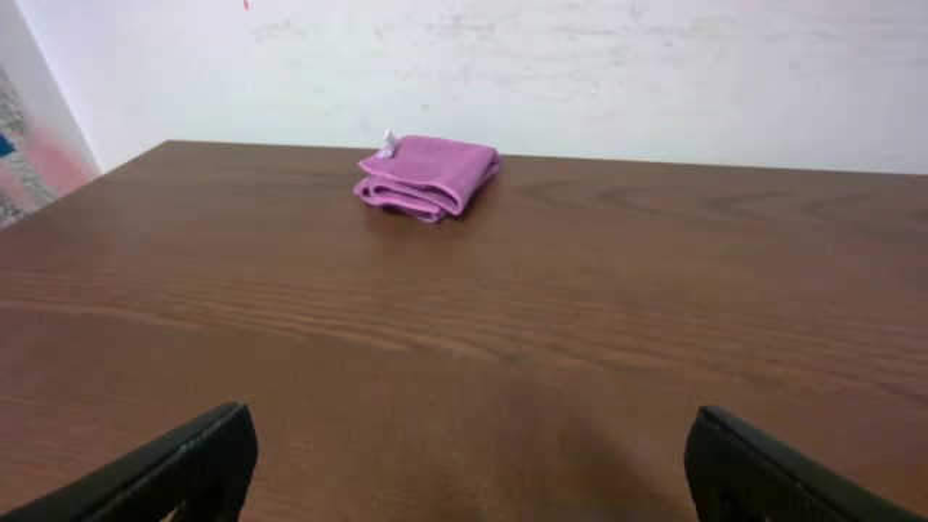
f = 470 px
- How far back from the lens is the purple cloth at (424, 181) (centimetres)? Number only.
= 45.2
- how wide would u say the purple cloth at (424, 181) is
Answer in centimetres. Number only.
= 11.6
